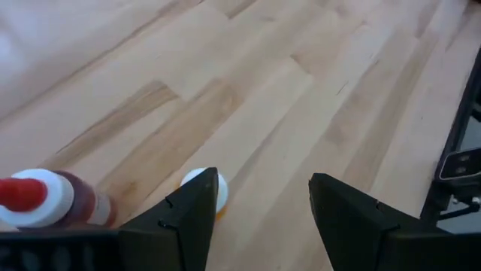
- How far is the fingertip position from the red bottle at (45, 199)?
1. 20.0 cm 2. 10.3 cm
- 2
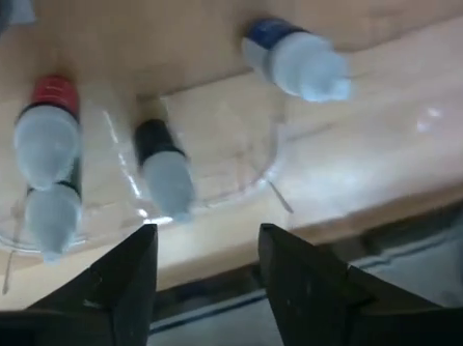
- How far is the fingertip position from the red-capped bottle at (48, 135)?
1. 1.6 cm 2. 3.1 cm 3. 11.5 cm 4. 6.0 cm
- 4
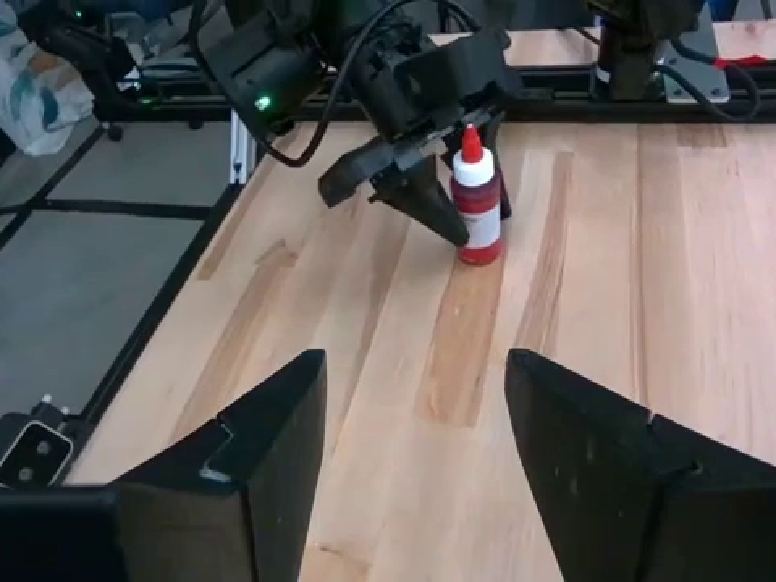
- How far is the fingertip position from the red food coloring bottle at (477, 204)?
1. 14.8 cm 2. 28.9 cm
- 2
